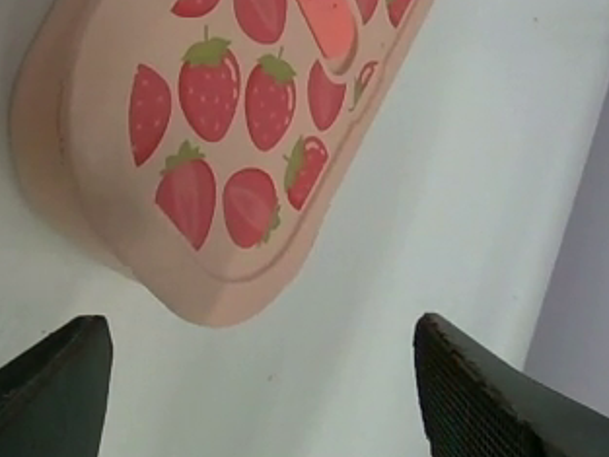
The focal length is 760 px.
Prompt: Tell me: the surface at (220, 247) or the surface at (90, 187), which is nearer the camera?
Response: surface at (90, 187)

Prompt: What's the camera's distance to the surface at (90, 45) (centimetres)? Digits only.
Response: 14.9

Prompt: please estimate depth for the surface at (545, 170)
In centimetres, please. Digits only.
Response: 61.1

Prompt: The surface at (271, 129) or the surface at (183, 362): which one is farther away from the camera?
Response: surface at (183, 362)

